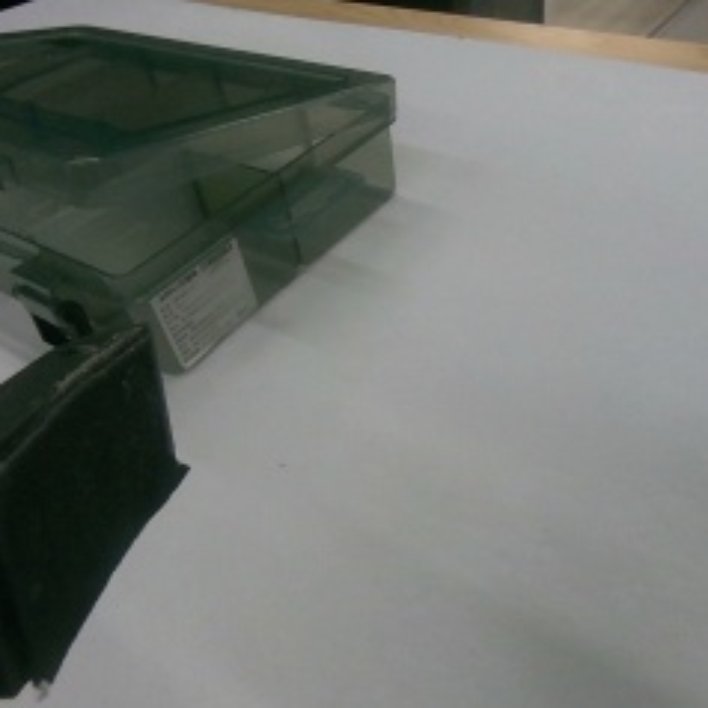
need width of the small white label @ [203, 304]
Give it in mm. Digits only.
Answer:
33
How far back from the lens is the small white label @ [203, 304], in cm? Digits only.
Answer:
20.4
